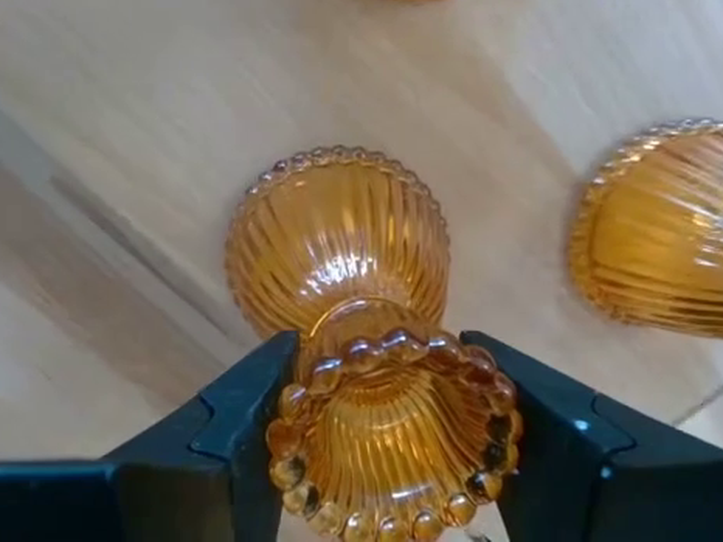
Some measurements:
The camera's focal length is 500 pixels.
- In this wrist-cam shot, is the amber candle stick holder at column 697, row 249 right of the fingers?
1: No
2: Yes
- 2
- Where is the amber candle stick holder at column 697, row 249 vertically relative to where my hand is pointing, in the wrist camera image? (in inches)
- Up by 0.5 inches
